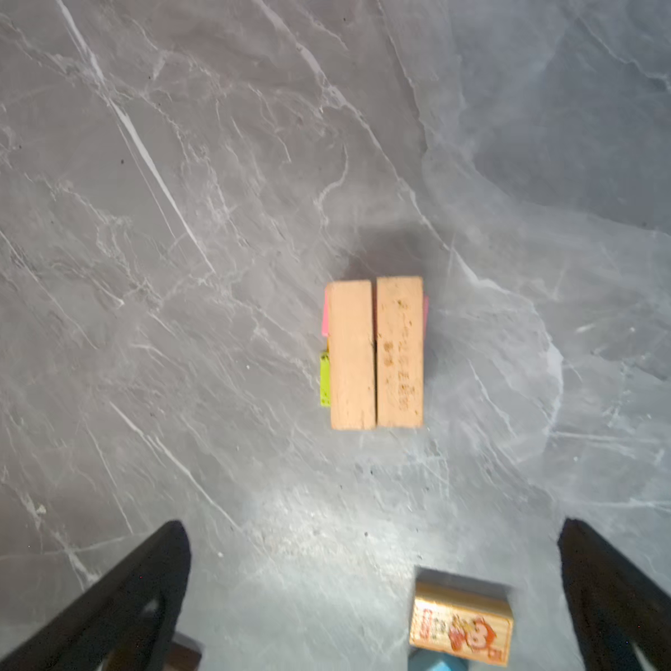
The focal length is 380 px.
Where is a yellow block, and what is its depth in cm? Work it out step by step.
Location: (461, 623)
Edge pixels: (412, 612), (511, 635)
Size in the image = √((511 − 412)² + (635 − 612)²) = 102 px
Real size ≈ 6.0 cm
Distance from the camera = focal length × real size ÷ size in the image = 380 × 6.0 ÷ 102 = 22.4 cm
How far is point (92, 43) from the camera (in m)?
0.264
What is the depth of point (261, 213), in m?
0.253
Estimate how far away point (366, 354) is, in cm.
20.1
